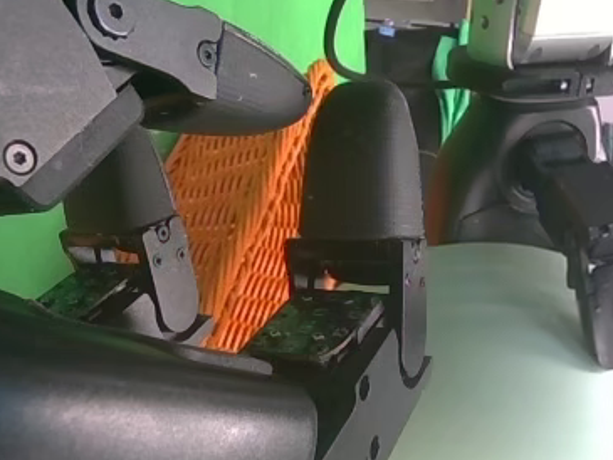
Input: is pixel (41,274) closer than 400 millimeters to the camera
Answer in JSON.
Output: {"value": true}
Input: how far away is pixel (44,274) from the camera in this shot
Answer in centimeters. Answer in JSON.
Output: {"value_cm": 29.8}
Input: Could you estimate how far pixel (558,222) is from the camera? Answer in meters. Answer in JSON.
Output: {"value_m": 0.275}
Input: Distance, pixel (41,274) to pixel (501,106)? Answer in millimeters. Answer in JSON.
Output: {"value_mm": 224}
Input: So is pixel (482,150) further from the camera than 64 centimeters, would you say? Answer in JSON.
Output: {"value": false}
